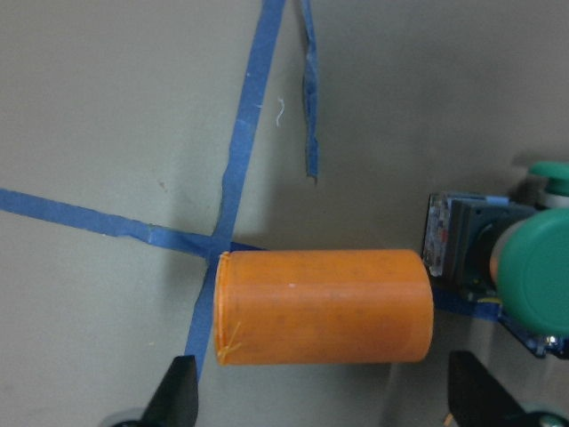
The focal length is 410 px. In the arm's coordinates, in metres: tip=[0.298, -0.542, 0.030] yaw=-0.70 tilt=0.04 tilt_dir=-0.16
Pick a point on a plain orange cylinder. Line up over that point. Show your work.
Plain orange cylinder: pixel (324, 308)
Where the gripper would land: (318, 363)
Offset right in the image ≈ 0.002 m
Offset up in the image ≈ 0.024 m
Image right, in the arm's axes = (cos(yaw), sin(yaw)) = (cos(-0.70), sin(-0.70)) = (0.765, -0.644)
Image up, in the arm's axes = (-sin(yaw), cos(yaw)) = (0.644, 0.765)
Move = offset right · image right + offset up · image up = 0.002 · (0.765, -0.644) + 0.024 · (0.644, 0.765) = (0.017, 0.017) m
New position = tip + move = (0.298, -0.542) + (0.017, 0.017) = (0.315, -0.525) m
Distance to move = √(0.017² + 0.017²) = 0.024 m
Lined up before the move (within 0.02 m)? 0.024 ≥ 0.02, so no
